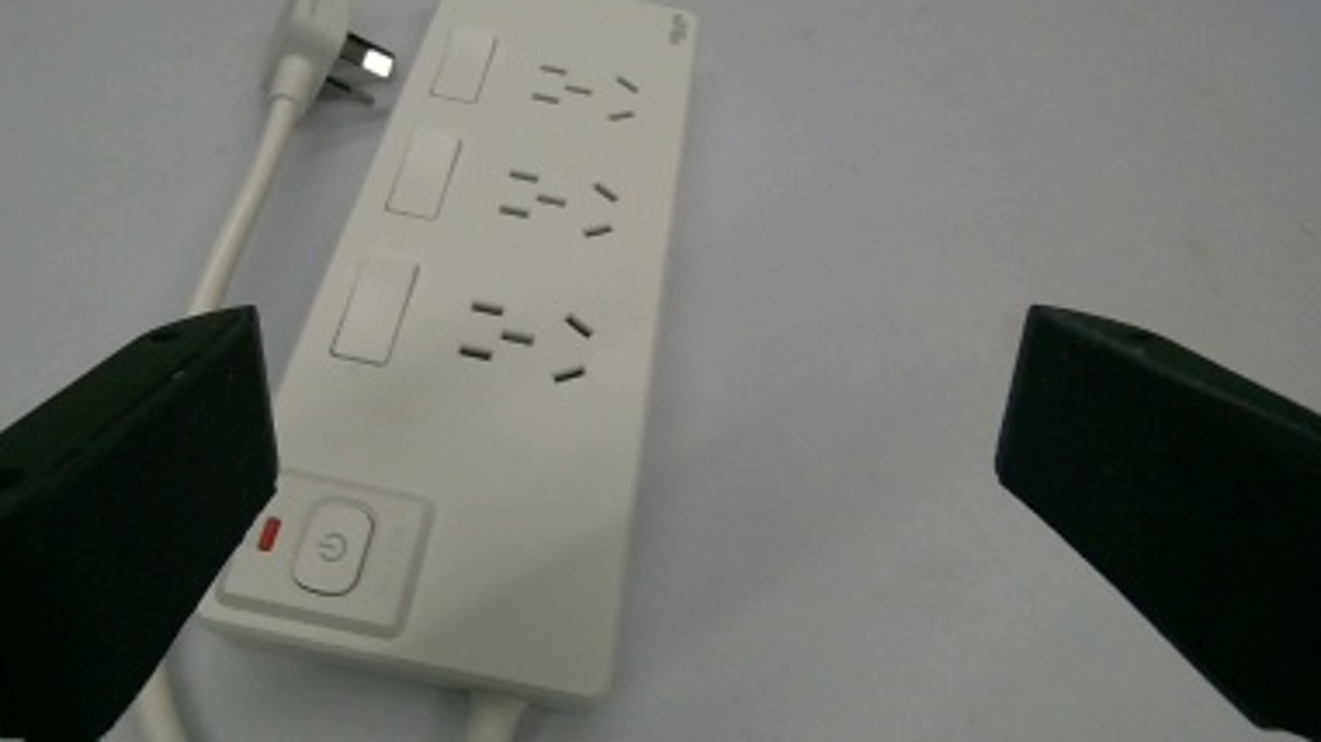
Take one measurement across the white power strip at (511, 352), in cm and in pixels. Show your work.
Physical size: about 8.6 cm
Edges: (321, 282), (647, 402)
Apparent size = sqrt((647 - 321)^2 + (402 - 282)^2) = 347 px
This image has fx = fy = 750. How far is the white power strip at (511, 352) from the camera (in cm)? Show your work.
Depth = focal length * physical size / apparent size = 750 * 8.6 / 347 = 18.6 cm
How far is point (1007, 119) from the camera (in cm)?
28.3
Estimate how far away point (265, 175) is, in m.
0.199
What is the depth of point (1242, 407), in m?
0.066
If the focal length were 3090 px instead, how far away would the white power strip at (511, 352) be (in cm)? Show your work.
Depth = focal length * physical size / apparent size = 3090 * 8.6 / 347 = 76.6 cm
